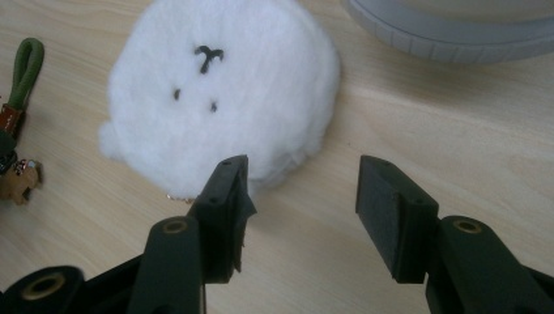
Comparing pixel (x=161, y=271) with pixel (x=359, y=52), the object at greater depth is pixel (x=359, y=52).
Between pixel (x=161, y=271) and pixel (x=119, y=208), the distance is 0.189 meters.
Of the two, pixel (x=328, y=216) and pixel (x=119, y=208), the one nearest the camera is pixel (x=328, y=216).
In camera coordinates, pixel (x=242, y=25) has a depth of 0.156 meters.
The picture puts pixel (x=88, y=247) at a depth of 0.225 meters.
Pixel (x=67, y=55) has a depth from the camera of 0.245 meters.
